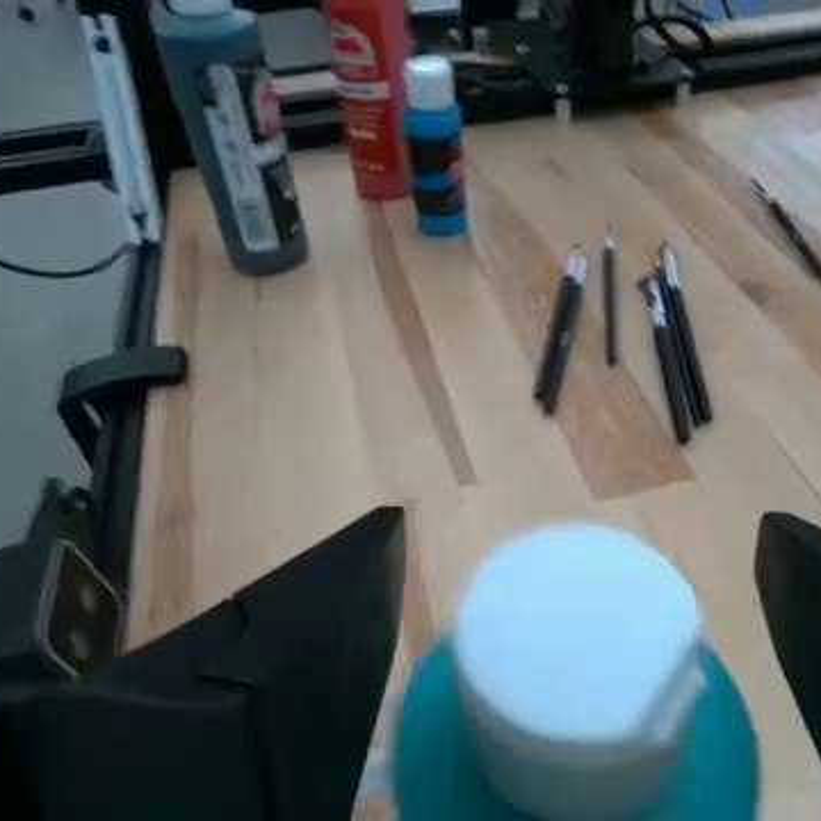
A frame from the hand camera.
Q: With the least rotation, the arm should get the paint bottle at 256,167 off the edge of the image. Should the camera yaw right or left?
1. left 2. right
A: 2. right
Q: If you faced the camera, which of your ears, right or left, would be nearer to the paint bottle at 256,167?
1. left 2. right
A: 2. right
